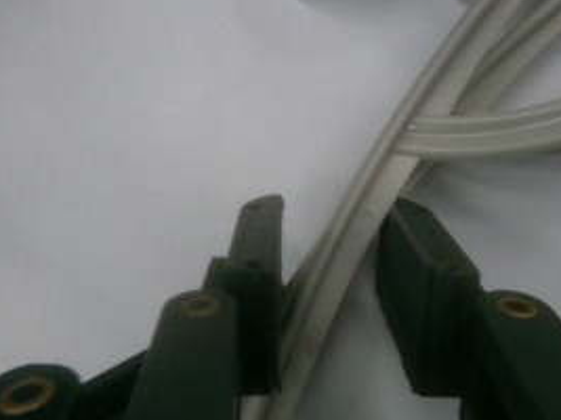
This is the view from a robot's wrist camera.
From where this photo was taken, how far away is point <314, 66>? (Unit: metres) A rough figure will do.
0.14 m
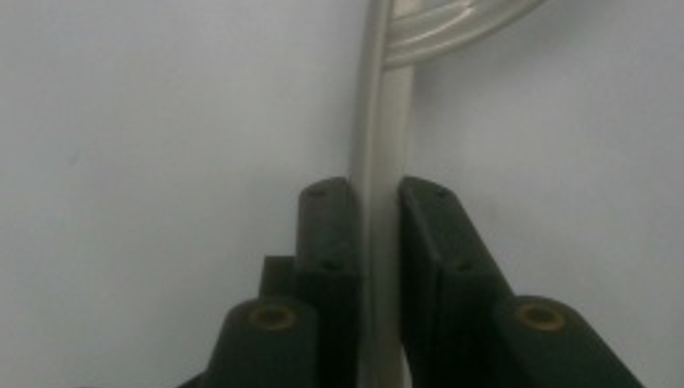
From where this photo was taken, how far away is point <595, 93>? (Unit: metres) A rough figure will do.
0.12 m
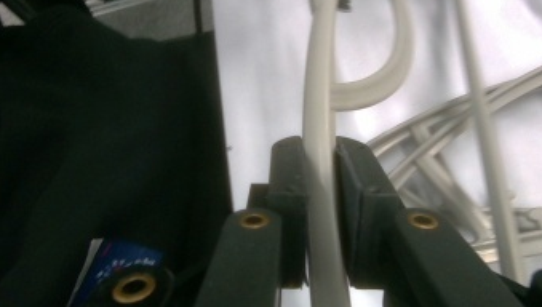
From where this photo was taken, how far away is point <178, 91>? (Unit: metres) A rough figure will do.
0.30 m
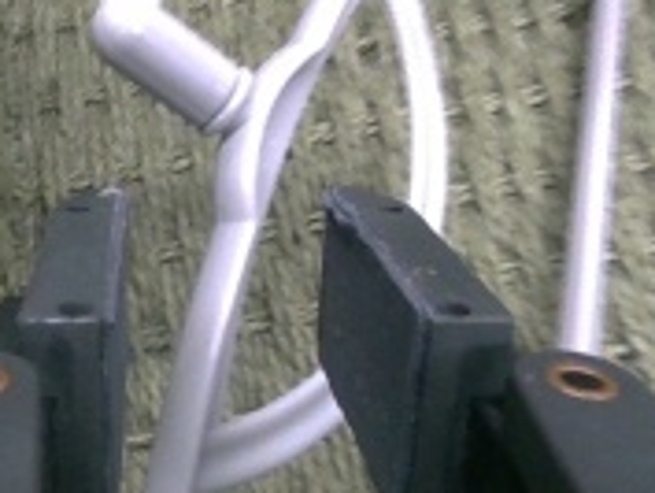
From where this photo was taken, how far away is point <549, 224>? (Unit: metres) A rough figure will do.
0.23 m
